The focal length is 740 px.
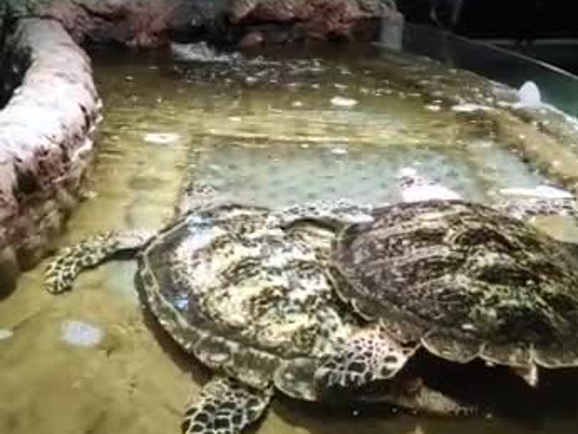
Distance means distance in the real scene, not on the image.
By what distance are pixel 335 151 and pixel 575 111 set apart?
1.84 m

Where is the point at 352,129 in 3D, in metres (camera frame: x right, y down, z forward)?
(0.41, -0.57, 4.77)

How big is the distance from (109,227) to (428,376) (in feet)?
5.50

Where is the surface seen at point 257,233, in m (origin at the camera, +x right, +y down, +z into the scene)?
(-0.11, 0.06, 2.65)

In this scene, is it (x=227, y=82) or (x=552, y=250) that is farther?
(x=227, y=82)

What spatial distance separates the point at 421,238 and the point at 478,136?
2467 millimetres

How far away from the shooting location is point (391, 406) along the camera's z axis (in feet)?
6.88

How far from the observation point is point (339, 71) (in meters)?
6.41

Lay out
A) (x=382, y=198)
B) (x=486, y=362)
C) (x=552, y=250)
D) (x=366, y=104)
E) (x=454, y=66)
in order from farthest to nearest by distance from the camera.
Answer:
(x=454, y=66) > (x=366, y=104) > (x=382, y=198) > (x=552, y=250) > (x=486, y=362)

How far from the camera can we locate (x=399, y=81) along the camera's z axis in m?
6.13

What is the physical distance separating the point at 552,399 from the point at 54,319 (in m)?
1.63

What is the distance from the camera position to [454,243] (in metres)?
2.34

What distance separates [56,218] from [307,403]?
1.55 m

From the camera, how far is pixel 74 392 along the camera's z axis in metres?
2.20

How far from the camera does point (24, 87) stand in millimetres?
3684

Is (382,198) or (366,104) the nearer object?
(382,198)

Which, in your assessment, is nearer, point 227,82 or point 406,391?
point 406,391

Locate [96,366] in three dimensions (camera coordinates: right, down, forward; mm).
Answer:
(-585, 455, 2322)

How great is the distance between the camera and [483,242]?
2.33m

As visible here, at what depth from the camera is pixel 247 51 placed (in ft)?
23.7

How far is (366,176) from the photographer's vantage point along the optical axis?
3.95m

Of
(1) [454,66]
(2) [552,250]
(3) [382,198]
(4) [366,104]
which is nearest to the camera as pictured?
(2) [552,250]

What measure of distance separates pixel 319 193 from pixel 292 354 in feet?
5.42
